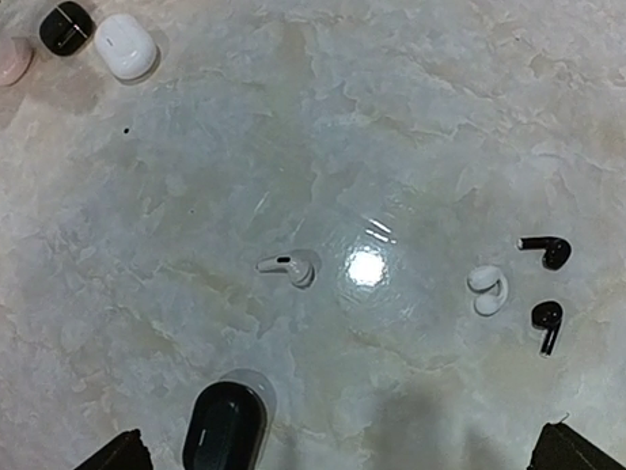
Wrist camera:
Which is farther from the fingertips of the gripper in this image, the black charging case seen at (228, 421) or the small black earbud seen at (547, 314)? Format: JSON
=> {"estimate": "small black earbud"}
Which horizontal direction does the white earbud seen at (488, 280) take toward the black charging case seen at (228, 421) in this image, right or left? Format: JSON
=> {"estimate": "left"}
On the screen, to get to the black charging case seen at (228, 421), which vertical direction does the white earbud seen at (488, 280) need to take? Format: JSON
=> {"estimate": "down"}
